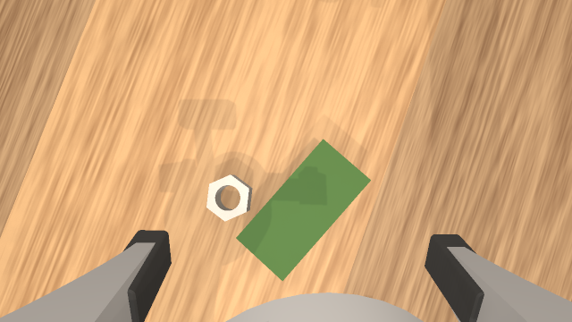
is the spot at pixel (84, 188) nearer to camera compared to the block at (303, 209)
Yes or no?
No
Report the depth value at the nut at (216, 197). I need it in centimeters. Tell me briefly.
It's 32.1 cm away.
Estimate the true distance between the nut at (216, 197) and the spot at pixel (18, 23). I need it in centimeters. Tell me briefly.
It comes to 29.5 cm.
What depth would a depth sensor at the camera report for the spot at pixel (484, 242) (centimeters)? Tell me briefly.
Depth: 32.1 cm.
How much distance separates the camera from the spot at pixel (18, 23) (centimeters)? Tell me briefly.
Its depth is about 36.4 cm.
